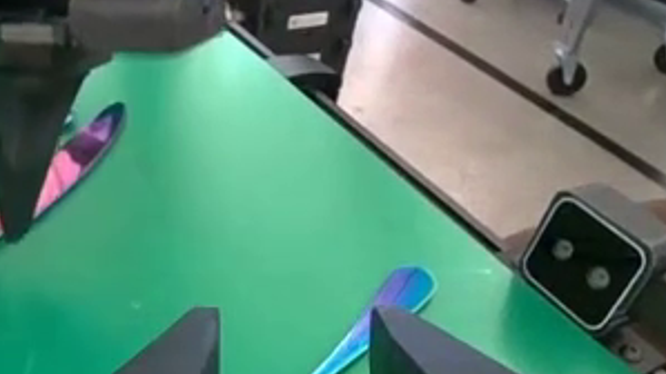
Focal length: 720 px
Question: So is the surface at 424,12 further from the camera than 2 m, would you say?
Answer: Yes.

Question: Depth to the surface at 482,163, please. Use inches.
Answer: 79.6 in from the camera.

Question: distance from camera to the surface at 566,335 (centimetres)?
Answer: That's 30.1 cm.

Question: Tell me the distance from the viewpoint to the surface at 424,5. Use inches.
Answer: Its depth is about 114.6 in.

